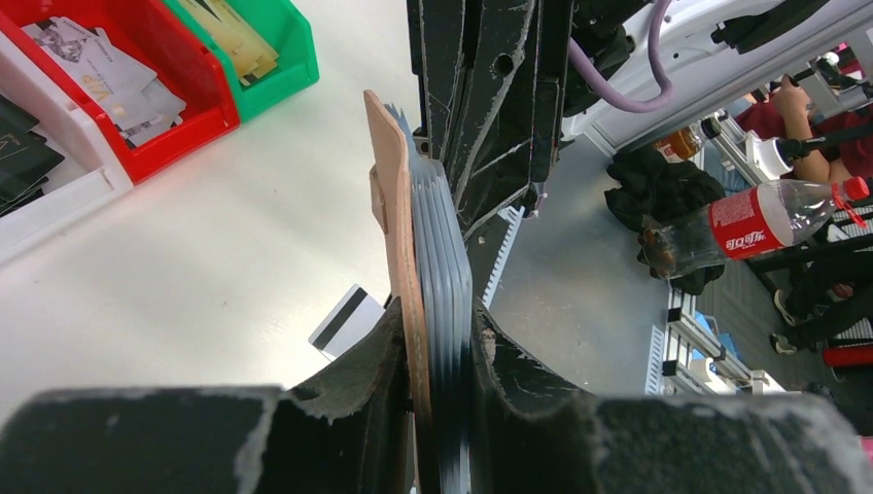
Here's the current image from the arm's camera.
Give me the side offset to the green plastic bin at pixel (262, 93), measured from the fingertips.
7.5 inches left, more or less.
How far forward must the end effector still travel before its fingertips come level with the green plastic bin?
The green plastic bin is 13.7 inches ahead.
